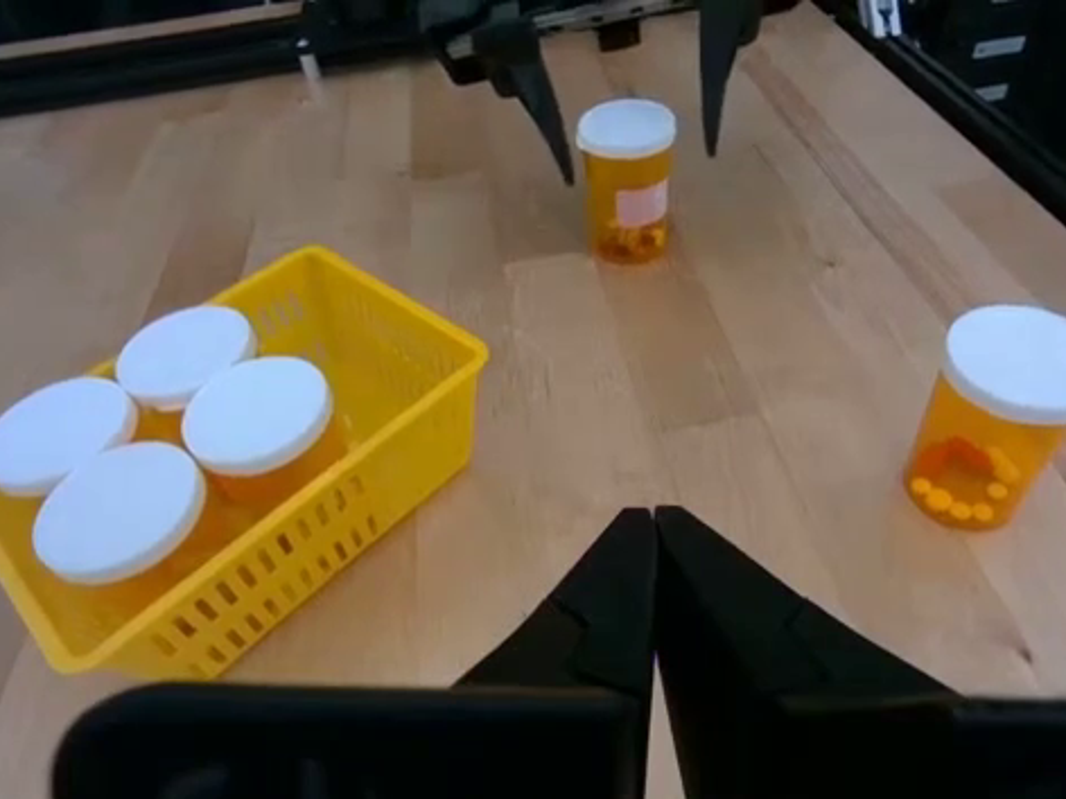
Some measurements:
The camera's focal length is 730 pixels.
Operator: If every pixel's x were replaced by width minus x, which side would the pill bottle at <1024, 382> land on, right or left?
Robot: Left.
Operator: If I'm facing the camera, should I look to my left or right of the pill bottle at <1024, 382> to find the white cap at <75, 418>?
Robot: Right.
Operator: If this photo were printed on thin paper and viewed from the front, which side would the white cap at <75, 418> be on, right or left?
Robot: Left.
